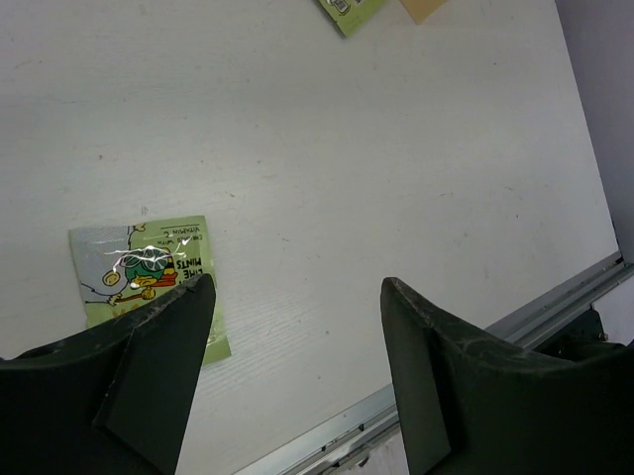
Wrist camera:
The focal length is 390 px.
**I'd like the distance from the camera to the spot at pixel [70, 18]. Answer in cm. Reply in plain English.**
It's about 26 centimetres away.

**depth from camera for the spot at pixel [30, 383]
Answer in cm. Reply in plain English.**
Around 5 centimetres.

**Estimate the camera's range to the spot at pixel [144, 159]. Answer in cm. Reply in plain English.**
Estimated at 28 centimetres.

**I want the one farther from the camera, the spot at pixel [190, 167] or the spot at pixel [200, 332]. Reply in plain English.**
Probably the spot at pixel [190, 167].

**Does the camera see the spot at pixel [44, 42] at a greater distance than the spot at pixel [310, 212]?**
Nope.

